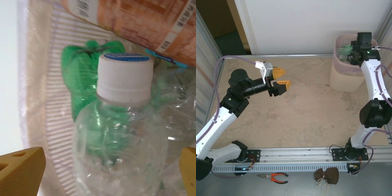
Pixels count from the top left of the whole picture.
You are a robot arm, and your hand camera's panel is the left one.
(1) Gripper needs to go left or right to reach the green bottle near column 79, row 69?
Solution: left
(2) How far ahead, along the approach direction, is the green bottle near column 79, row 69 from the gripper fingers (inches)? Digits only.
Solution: 2.3
